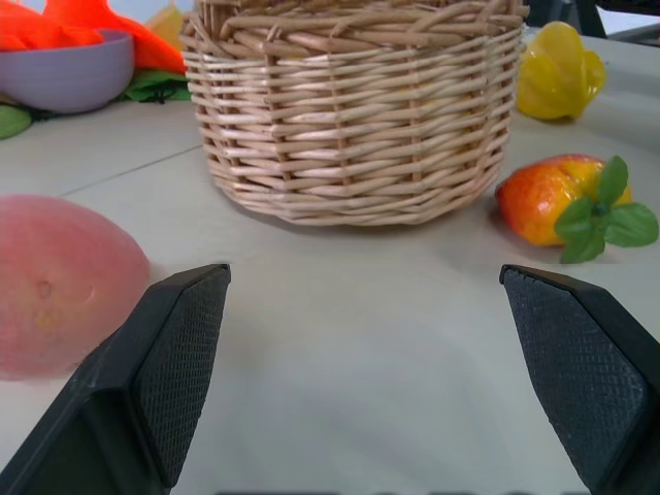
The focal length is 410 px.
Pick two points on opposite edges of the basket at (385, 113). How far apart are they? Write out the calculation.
Physical span ≈ 17.2 cm
Edge pixels: (196, 113), (510, 113)
Span in pixels = 510 - 196 = 314 px
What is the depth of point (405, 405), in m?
0.15
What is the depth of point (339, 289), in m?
0.20
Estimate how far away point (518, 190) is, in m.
0.21
